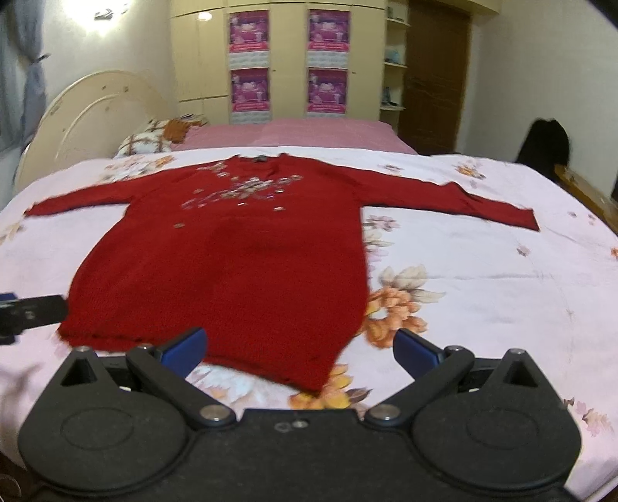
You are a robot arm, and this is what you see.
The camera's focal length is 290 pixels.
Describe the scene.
A red long-sleeved top with decoration on its chest is spread out on a white floral sheet in a bedroom. Behind it are pink bedding, cream cupboards with four pink posters, and a brown door. A black gripper with blue pads reaches in from the bottom of the view.
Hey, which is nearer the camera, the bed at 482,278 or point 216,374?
point 216,374
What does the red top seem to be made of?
Knitted fabric
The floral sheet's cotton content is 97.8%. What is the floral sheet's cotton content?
97.8%
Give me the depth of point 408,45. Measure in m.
~2.31 m
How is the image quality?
Slightly soft, with a bright glare at upper left
